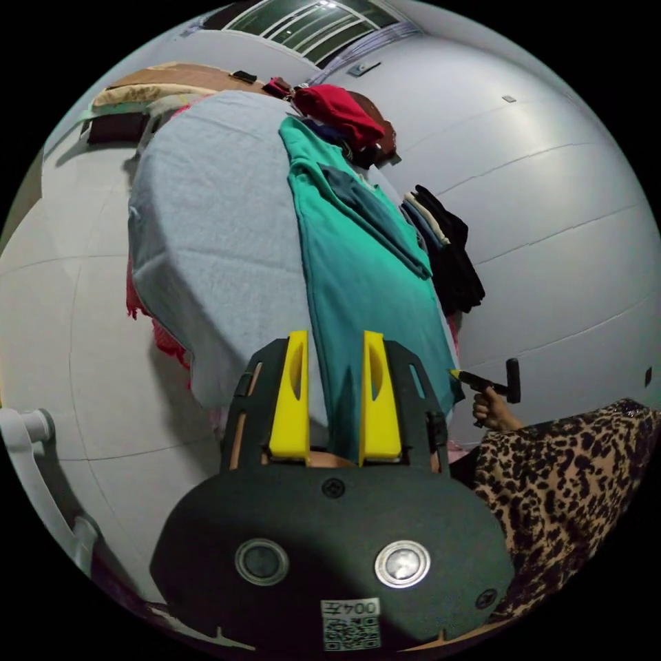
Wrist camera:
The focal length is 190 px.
Depth-wise, of the spot at pixel [343, 259] and the spot at pixel [400, 319], the nearer is the spot at pixel [343, 259].
The distance between the camera and the spot at pixel [505, 302] comes out to ninety-four centimetres.
Of the spot at pixel [281, 233] and the spot at pixel [486, 371], the camera is farther from the spot at pixel [486, 371].
In camera coordinates, the spot at pixel [195, 300] has a depth of thirteen centimetres.
The distance between the camera and the spot at pixel [169, 287] comes out to thirteen centimetres.
The vector from the spot at pixel [169, 287] to the spot at pixel [400, 319] has a length of thirty-nine centimetres.
